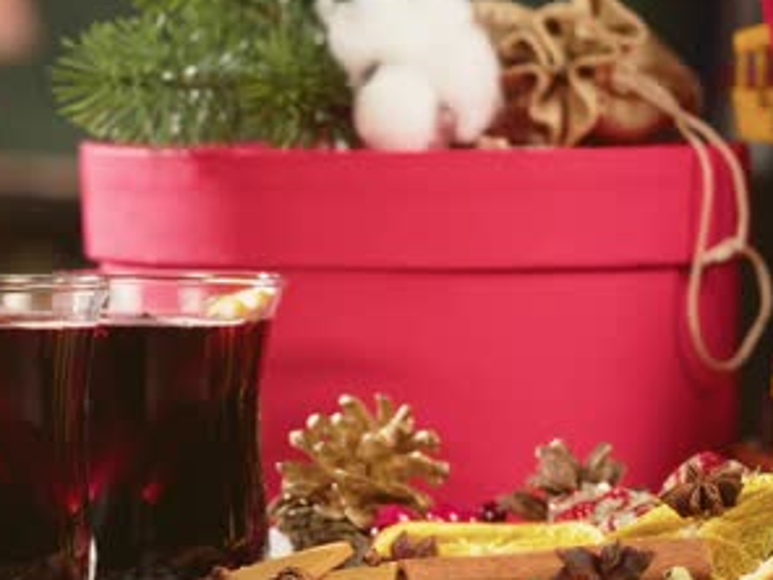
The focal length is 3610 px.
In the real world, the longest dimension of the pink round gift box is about 0.8ft.
